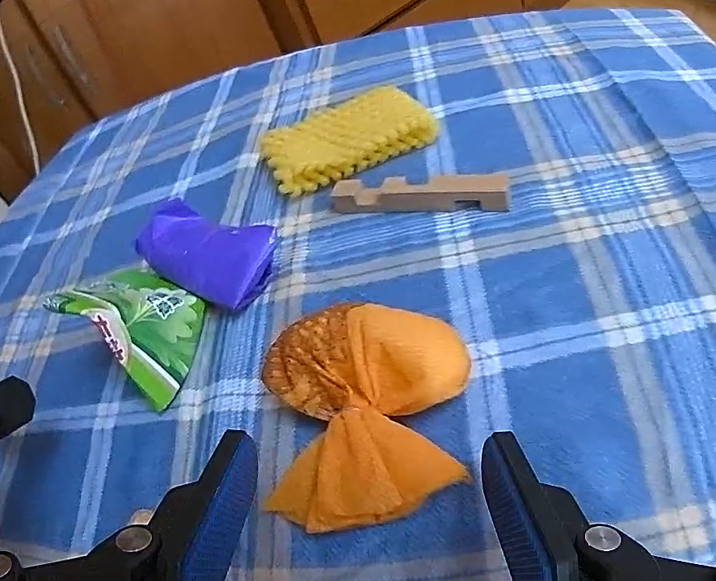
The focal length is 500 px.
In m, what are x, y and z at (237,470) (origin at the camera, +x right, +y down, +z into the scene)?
(-0.027, 0.041, 0.106)

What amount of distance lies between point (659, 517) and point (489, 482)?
0.051 m

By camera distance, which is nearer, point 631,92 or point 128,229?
point 631,92

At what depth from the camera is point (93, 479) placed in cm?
16.8

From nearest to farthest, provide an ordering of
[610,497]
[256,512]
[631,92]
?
1. [610,497]
2. [256,512]
3. [631,92]

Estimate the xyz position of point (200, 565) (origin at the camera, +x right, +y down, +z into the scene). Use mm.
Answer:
(-28, 48, 76)

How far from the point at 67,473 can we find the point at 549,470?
184 millimetres

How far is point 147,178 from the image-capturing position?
12.11 inches

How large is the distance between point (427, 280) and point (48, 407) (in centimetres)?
18.6

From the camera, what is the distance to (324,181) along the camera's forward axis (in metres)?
0.230

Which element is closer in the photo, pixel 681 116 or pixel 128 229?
pixel 681 116

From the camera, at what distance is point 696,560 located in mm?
92

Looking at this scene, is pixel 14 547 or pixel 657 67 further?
pixel 657 67

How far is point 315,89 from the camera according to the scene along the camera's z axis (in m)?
0.309

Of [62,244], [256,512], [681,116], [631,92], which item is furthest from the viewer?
[62,244]

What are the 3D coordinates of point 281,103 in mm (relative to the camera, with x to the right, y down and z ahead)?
(-50, -123, 310)

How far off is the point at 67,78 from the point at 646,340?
871 millimetres

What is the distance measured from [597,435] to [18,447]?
0.805ft

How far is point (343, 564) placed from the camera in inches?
4.88

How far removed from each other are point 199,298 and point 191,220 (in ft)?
0.130

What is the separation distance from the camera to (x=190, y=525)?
0.080 m

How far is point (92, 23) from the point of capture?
2.029 feet

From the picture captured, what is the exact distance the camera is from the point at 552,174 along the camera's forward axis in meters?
0.195
